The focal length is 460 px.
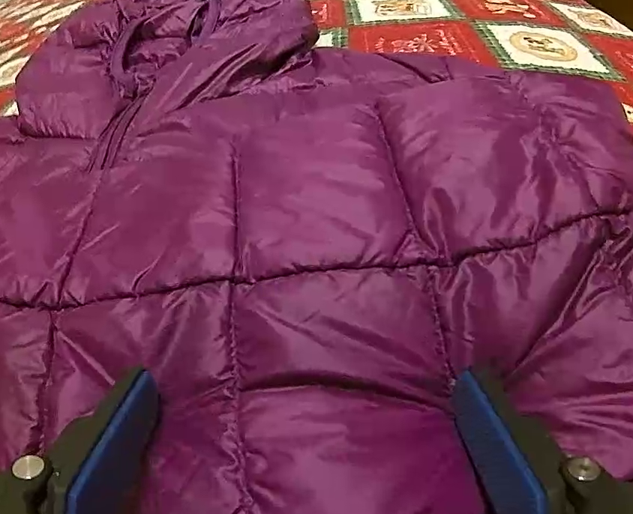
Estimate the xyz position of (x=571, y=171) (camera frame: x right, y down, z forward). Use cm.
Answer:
(9.0, -3.0, 14.3)

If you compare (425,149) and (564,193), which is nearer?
(564,193)

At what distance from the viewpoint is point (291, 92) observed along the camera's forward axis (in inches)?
8.46

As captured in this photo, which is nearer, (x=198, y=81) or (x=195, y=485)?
(x=195, y=485)

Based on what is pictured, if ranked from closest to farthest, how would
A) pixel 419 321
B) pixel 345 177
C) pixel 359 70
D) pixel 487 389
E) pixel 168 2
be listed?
pixel 487 389 → pixel 419 321 → pixel 345 177 → pixel 359 70 → pixel 168 2

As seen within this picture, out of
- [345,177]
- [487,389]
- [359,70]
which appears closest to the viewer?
[487,389]

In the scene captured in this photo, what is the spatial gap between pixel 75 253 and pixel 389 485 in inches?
5.31

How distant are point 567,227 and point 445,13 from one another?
278 mm

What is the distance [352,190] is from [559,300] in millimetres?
78

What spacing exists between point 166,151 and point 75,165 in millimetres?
53

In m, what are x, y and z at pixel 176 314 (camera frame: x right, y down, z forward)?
(-0.041, 0.017, 0.132)

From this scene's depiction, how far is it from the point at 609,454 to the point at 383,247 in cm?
8.8

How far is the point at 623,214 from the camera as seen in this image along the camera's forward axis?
0.125m

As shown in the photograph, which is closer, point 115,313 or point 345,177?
point 115,313

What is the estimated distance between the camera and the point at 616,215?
0.412ft

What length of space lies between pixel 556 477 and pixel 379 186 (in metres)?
0.112

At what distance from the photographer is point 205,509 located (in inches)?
3.65

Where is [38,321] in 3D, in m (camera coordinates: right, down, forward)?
(-0.094, 0.023, 0.136)

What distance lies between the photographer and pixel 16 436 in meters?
0.108

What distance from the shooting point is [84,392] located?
0.385 feet

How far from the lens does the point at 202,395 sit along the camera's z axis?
0.374 ft

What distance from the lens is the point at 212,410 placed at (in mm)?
111

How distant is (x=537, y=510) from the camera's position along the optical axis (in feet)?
0.205
